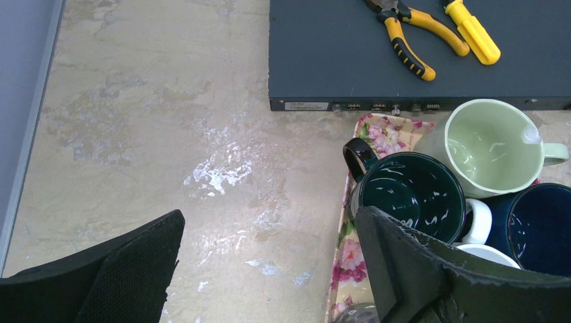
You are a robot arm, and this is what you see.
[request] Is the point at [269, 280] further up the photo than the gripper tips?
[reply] No.
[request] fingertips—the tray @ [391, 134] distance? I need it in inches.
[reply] About 9.5 inches from the tray @ [391, 134].
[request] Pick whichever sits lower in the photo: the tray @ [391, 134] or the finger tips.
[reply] In the photo, the finger tips appear lower than the tray @ [391, 134].
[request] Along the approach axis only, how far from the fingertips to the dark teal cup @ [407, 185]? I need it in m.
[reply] About 0.107 meters, forward only.
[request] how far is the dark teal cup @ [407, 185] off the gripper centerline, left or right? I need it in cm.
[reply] 13.2 centimeters to the right or so.
